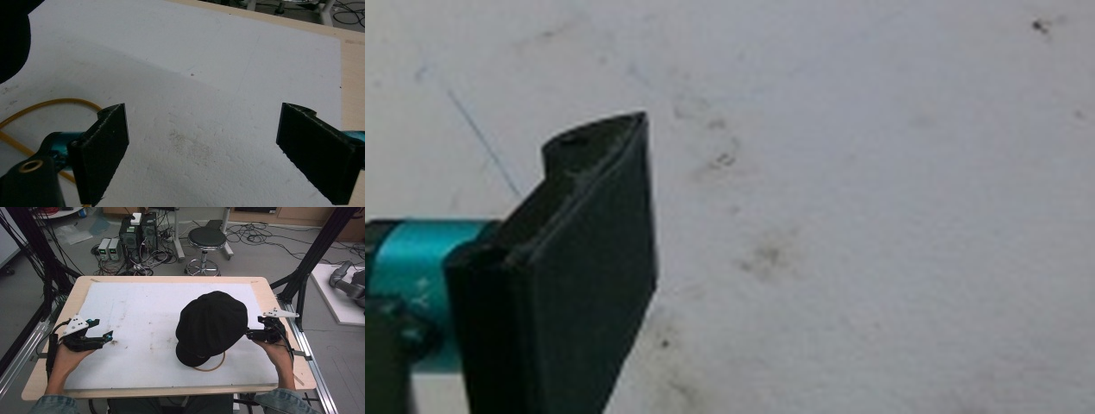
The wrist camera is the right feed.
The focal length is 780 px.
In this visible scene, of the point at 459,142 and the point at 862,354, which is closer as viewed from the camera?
the point at 862,354

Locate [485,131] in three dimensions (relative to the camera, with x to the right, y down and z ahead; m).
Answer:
(-0.078, -0.025, 0.266)

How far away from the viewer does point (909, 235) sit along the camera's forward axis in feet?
0.68

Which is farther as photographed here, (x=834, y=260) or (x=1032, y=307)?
(x=834, y=260)

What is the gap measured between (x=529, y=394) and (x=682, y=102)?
0.19 m

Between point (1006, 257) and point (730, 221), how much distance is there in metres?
0.08

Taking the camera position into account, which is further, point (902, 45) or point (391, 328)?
point (902, 45)

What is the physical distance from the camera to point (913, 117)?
235mm

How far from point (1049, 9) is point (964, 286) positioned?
121mm

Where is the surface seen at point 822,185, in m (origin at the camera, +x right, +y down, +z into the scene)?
(0.028, -0.006, 0.225)

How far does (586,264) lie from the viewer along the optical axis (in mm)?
85

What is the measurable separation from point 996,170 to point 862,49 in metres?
0.07

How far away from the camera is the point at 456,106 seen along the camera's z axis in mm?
277

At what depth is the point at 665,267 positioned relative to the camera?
0.22 meters

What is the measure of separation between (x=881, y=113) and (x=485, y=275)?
18.3 centimetres

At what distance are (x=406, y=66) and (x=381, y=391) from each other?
0.847 ft

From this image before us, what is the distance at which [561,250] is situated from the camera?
0.08 metres

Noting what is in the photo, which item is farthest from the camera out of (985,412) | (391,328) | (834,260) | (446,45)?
(446,45)

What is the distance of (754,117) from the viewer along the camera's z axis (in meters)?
0.25

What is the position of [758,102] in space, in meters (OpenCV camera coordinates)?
(0.010, -0.034, 0.251)

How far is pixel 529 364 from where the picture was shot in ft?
0.25

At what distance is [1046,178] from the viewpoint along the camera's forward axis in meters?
0.21

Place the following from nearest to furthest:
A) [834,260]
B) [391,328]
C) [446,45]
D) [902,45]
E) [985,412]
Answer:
[391,328] → [985,412] → [834,260] → [902,45] → [446,45]
